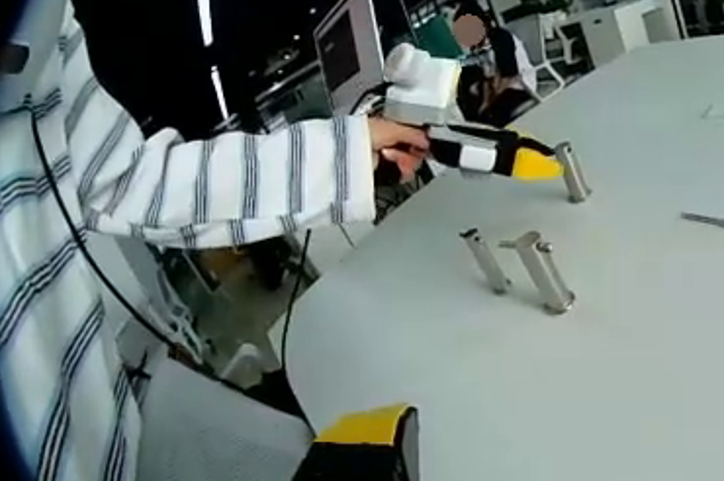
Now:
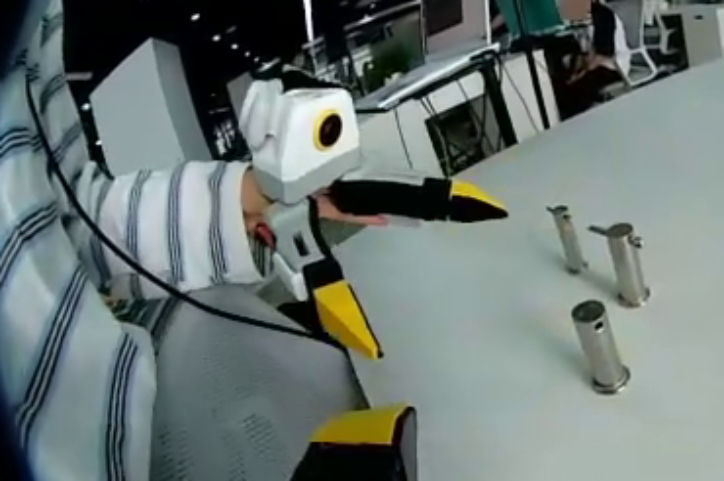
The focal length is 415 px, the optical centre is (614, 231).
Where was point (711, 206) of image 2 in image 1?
[625, 198]
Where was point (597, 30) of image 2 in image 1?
[498, 53]
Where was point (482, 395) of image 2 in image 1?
[433, 432]
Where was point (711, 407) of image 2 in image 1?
[656, 395]
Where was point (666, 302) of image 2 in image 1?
[592, 301]
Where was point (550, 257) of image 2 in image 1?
[475, 282]
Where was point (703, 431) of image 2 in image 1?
[653, 420]
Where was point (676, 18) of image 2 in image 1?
[575, 27]
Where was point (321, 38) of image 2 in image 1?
[235, 114]
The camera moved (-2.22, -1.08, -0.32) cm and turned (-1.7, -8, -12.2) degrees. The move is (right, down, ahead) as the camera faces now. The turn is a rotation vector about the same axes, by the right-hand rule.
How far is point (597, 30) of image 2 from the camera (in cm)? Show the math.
Same point in image 1: (498, 53)
Lens distortion: too large to triangulate
Estimated depth ~ 229.2 cm
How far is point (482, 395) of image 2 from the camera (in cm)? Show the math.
Same point in image 1: (433, 432)
Lens distortion: too large to triangulate
Estimated depth ~ 26.7 cm
